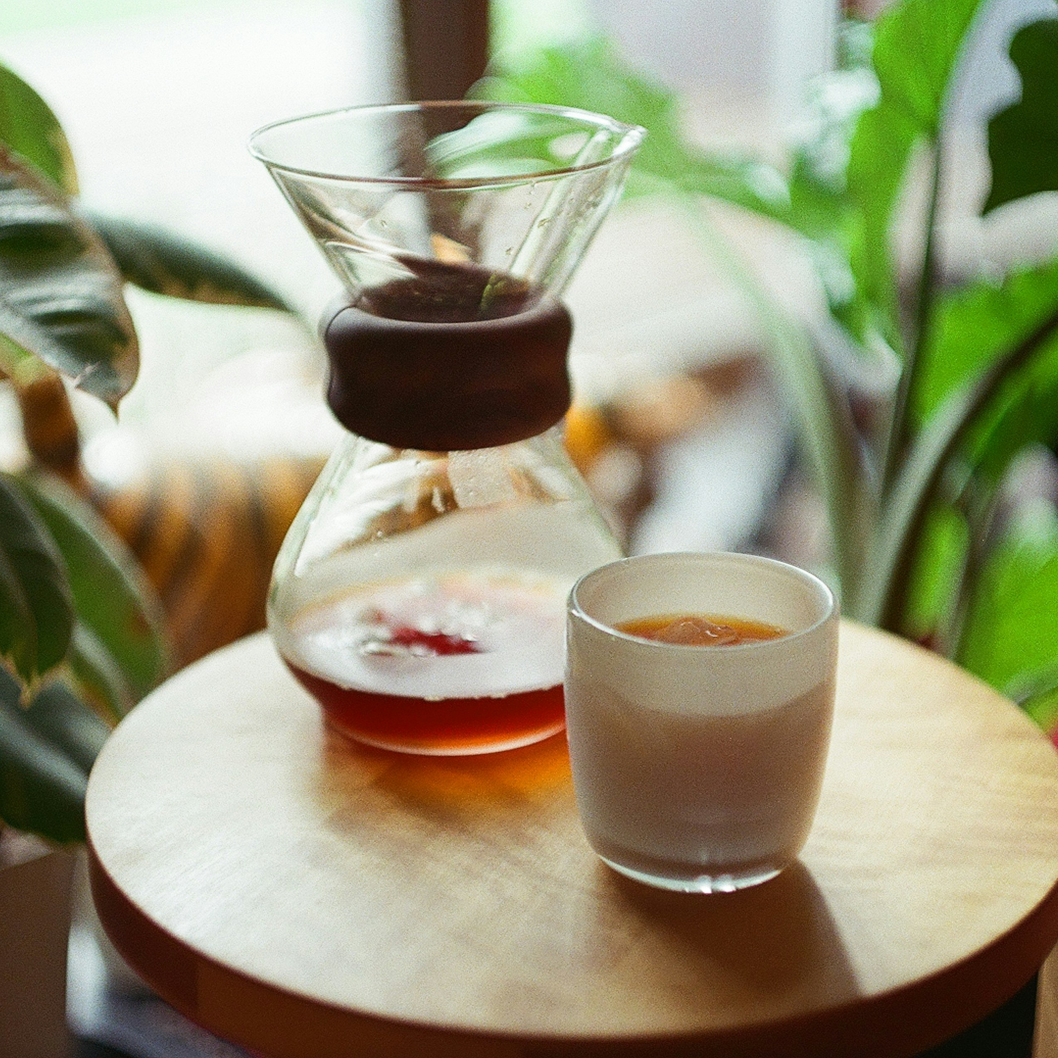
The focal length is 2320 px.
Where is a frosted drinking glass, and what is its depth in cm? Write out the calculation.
Pixel: (698, 720)
Opposite edges: (692, 889), (704, 557)
Apparent size = sqrt((704 - 692)^2 + (889 - 557)^2) = 332 px
Real size: about 9.8 cm
Depth = focal length * real size / apparent size = 2320 * 9.8 / 332 = 68.5 cm
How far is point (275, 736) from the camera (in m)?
0.790
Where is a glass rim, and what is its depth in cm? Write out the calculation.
Pixel: (465, 183)
Opposite edges: (248, 151), (643, 138)
Apparent size = sqrt((643 - 248)^2 + (151 - 138)^2) = 395 px
Real size: about 13.1 cm
Depth = focal length * real size / apparent size = 2320 * 13.1 / 395 = 76.9 cm
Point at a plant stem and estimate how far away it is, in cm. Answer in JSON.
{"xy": [1014, 360], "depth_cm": 100.9}
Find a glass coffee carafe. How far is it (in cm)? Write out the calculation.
Pixel: (442, 419)
Opposite edges: (428, 750), (457, 102)
Apparent size = sqrt((457 - 428)^2 + (750 - 102)^2) = 649 px
Real size: about 21.2 cm
Depth = focal length * real size / apparent size = 2320 * 21.2 / 649 = 75.8 cm
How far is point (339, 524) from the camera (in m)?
0.784
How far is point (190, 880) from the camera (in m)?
0.703
